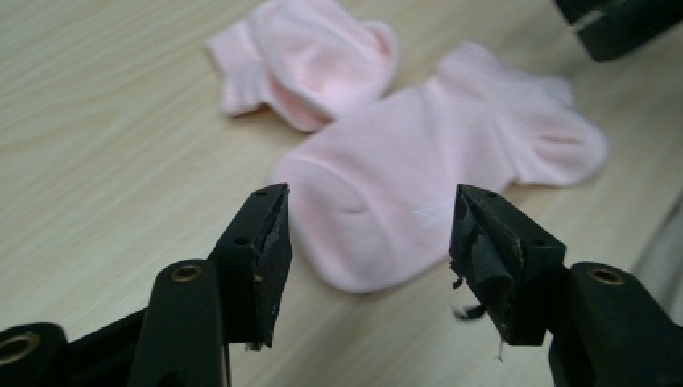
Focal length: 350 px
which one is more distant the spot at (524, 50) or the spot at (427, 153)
The spot at (524, 50).

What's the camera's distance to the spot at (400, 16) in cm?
23.0cm.

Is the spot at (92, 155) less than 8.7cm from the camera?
Nope.

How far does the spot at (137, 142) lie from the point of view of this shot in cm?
18.2cm.

